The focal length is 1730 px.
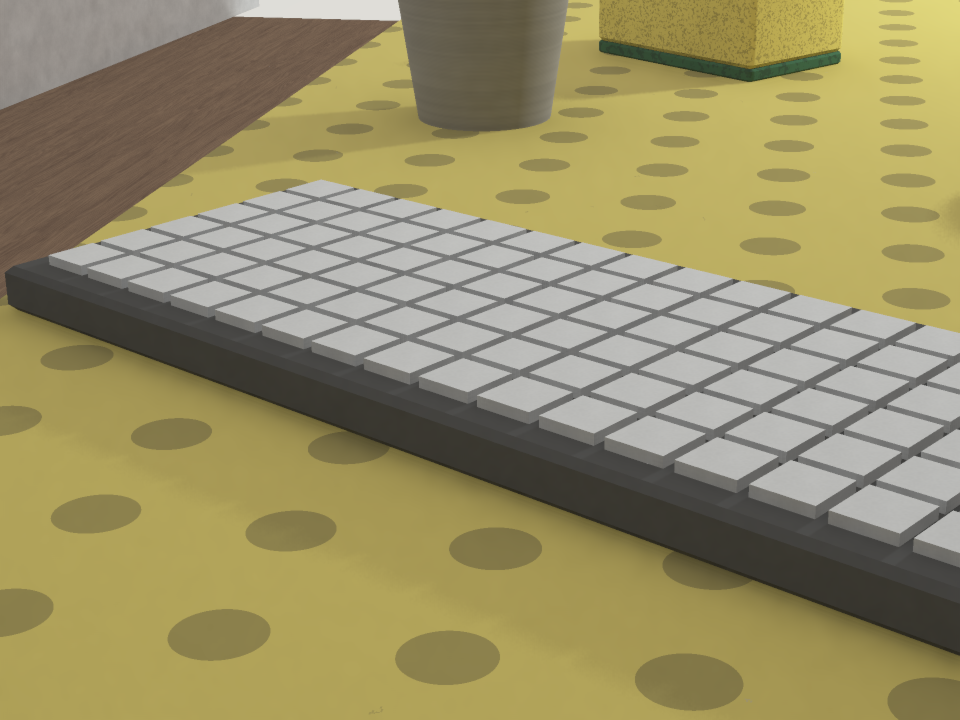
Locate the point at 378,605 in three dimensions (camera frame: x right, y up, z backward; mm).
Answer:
(-20, -49, -349)

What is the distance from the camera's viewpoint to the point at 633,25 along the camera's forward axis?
2.822 feet

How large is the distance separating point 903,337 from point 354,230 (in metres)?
0.175

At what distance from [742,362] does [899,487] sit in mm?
77

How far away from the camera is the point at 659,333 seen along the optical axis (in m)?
0.446

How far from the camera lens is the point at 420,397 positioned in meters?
0.415

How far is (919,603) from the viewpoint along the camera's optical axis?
32.9cm

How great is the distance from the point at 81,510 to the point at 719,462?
0.143m

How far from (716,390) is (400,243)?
14.5 cm

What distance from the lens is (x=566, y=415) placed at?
0.396 meters

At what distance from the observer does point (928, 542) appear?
33.5 centimetres

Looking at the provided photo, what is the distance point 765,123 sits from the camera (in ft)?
2.409

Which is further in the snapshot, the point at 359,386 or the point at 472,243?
the point at 472,243

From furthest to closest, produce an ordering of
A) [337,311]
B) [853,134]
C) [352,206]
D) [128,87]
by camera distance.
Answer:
[128,87]
[853,134]
[352,206]
[337,311]

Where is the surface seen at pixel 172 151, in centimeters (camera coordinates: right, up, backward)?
(-69.3, 47.0, -391.0)

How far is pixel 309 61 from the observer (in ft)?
15.931

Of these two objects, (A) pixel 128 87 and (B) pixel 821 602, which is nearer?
(B) pixel 821 602
